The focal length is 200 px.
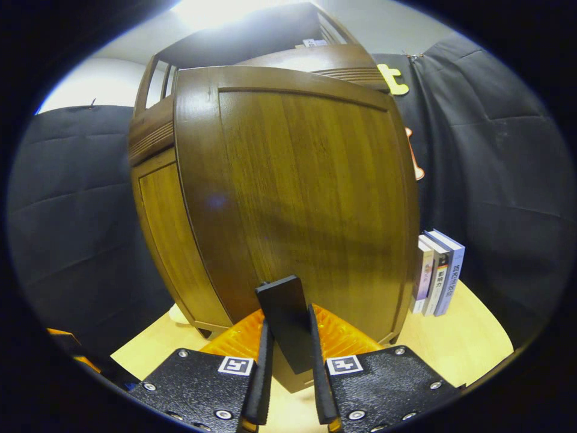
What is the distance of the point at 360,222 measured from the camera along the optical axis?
15.7 centimetres

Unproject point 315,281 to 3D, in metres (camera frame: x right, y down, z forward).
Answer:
(0.023, 0.062, 0.151)

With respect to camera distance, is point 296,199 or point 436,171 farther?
point 436,171

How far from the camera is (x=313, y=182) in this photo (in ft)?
0.448

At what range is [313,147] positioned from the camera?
0.132 metres

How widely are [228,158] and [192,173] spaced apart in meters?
0.028

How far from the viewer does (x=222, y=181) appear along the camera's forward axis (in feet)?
0.402

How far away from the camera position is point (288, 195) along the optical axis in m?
0.134

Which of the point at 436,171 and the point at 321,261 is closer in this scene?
the point at 321,261

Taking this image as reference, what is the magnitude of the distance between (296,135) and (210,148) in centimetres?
6.1

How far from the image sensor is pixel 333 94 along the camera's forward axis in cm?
13.1

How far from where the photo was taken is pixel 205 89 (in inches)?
4.09

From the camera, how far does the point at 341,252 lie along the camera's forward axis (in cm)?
15.4

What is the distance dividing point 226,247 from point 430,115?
897 mm

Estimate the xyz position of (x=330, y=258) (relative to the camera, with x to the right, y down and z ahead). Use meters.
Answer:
(0.035, 0.039, 0.152)

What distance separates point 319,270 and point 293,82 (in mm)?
180

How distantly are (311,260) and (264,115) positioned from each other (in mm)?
130

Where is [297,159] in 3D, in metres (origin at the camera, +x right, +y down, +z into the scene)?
(0.006, -0.046, 0.131)

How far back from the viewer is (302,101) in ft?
0.407

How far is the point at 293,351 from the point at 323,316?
48 mm
